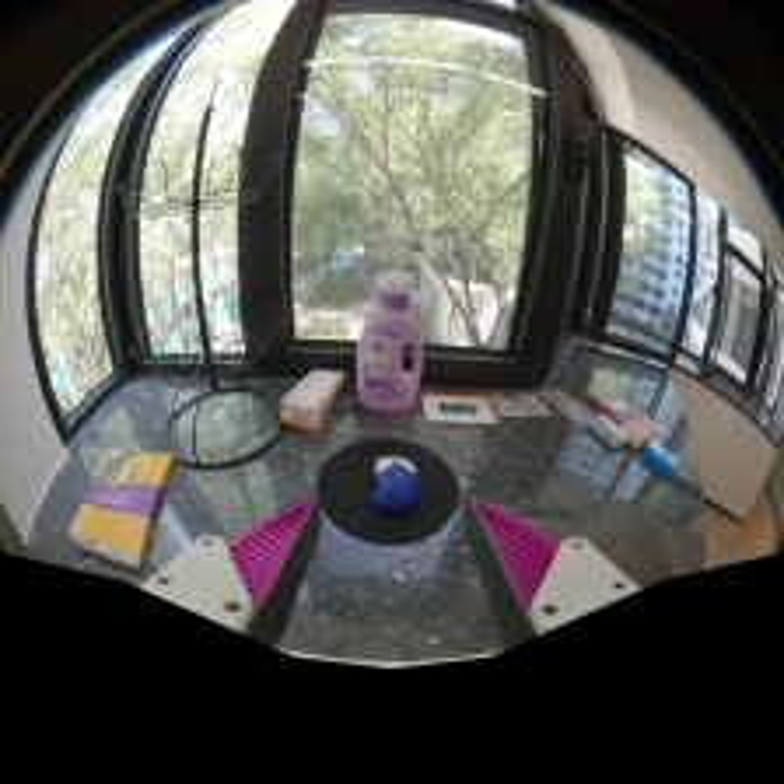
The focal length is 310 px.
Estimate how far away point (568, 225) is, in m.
0.521
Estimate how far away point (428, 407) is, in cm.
64.8
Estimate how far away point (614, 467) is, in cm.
49.6
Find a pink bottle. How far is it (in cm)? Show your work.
Location: (383, 383)
Edge pixels: (390, 274), (390, 411)
Apparent span = 411 - 274 = 137 px
Real span ≈ 26.5 cm
Depth = focal length × real span / apparent span = 310 × 26.5 / 137 = 60.0 cm
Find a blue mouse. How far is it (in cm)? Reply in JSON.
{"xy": [397, 488], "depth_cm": 39.2}
